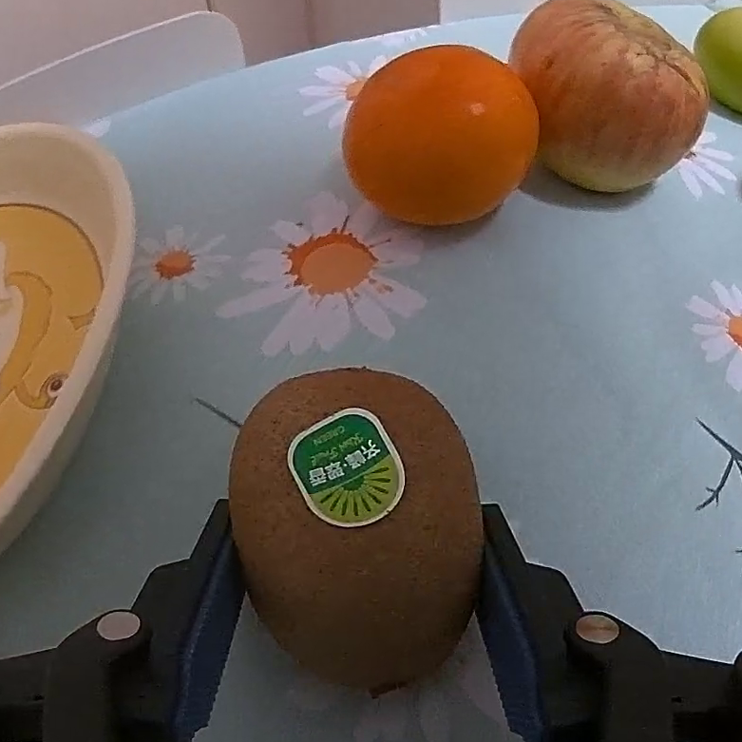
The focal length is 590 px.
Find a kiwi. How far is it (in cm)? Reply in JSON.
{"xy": [371, 607], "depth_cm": 8.7}
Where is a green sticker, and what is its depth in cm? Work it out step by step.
Position in the image: (345, 461)
Edge pixels: (303, 494), (393, 447)
Apparent size = √((393 − 303)² + (494 − 447)²) = 102 px
Real size ≈ 1.7 cm
Depth = focal length × real size ÷ apparent size = 590 × 1.7 ÷ 102 = 9.8 cm
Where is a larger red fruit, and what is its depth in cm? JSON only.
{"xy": [619, 92], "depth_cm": 14.3}
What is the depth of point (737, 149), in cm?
20.3
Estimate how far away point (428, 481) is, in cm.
9.6
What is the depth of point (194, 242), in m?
0.185
